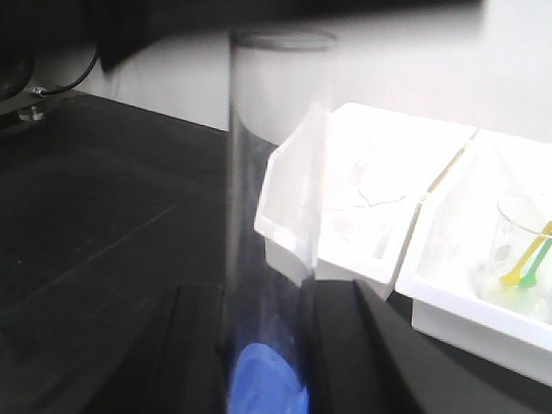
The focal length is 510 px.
Input: What's the additional depth of the surface at (339, 159) compared with the surface at (273, 237)? A rough figure will do. Don't use digits.
Output: Fifty centimetres
Input: What's the distance between the surface at (356, 394) and the surface at (201, 265)? A rough figure will do. Don't use digits.
Output: Forty-eight centimetres
Input: If I drew a straight line from the surface at (339, 159) to the surface at (273, 237), how long would it be? A rough figure will do. Don't use digits.
Output: Fifty-one centimetres
